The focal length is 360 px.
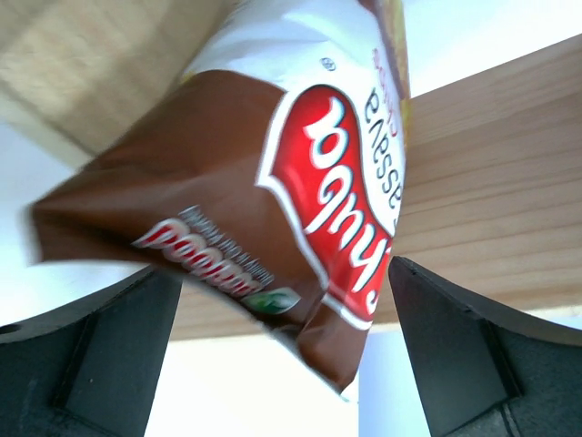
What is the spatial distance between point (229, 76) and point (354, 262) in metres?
0.09

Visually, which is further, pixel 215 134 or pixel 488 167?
pixel 488 167

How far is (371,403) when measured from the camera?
2.583 ft

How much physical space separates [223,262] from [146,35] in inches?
4.85

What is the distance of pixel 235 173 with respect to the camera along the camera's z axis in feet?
0.31

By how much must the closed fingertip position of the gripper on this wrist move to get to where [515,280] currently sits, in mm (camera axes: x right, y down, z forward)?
(120, 12, 36)

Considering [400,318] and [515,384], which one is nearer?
[515,384]

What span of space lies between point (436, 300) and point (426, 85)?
0.43 metres

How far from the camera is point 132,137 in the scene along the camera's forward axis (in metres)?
0.09

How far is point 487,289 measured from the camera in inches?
7.52

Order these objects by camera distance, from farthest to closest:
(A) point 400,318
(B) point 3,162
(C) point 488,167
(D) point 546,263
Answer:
(B) point 3,162, (C) point 488,167, (D) point 546,263, (A) point 400,318

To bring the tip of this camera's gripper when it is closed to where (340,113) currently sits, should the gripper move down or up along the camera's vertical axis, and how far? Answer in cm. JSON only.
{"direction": "up", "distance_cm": 5.8}

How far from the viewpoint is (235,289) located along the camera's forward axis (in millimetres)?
108

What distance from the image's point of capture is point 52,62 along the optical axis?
119mm

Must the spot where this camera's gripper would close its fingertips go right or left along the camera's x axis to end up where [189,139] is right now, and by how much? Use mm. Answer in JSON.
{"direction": "left", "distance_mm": 25}

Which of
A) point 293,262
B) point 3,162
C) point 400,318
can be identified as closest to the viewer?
point 293,262

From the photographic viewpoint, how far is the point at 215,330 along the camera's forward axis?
28.3 centimetres

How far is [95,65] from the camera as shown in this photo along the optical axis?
13.3 cm

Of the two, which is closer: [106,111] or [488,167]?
[106,111]

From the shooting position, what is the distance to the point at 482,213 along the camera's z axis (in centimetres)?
21.5

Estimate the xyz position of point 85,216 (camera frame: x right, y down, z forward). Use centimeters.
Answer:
(-4.6, -0.1, 7.8)

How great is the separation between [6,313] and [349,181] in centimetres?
28.5

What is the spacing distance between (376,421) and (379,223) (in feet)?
2.48

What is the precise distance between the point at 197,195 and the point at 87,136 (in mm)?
65

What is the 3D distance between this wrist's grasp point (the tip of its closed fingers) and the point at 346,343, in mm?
48

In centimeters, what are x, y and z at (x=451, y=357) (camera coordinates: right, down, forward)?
(4.4, 3.7, 9.7)

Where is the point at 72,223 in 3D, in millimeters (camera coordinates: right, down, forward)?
(-49, 0, 78)
